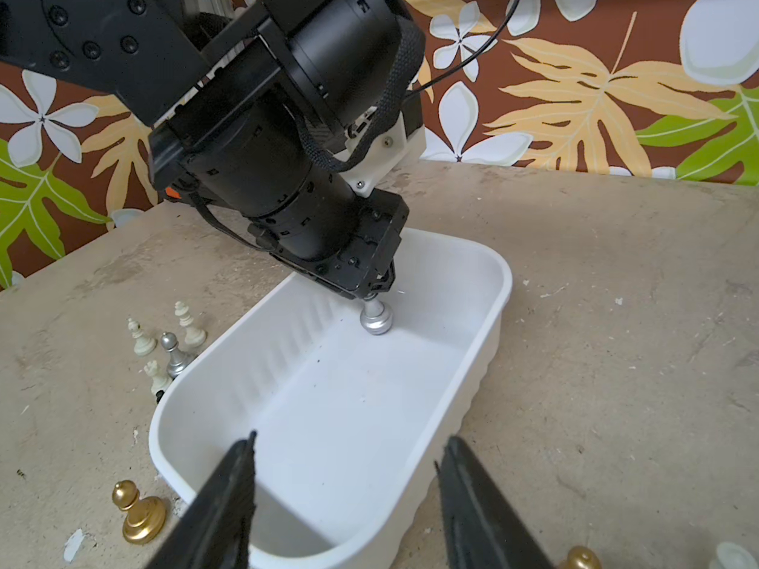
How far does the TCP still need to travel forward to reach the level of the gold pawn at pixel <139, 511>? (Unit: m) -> 0.09 m
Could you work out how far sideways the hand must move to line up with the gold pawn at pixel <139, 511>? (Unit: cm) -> left by 13 cm
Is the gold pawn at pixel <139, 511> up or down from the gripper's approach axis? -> down
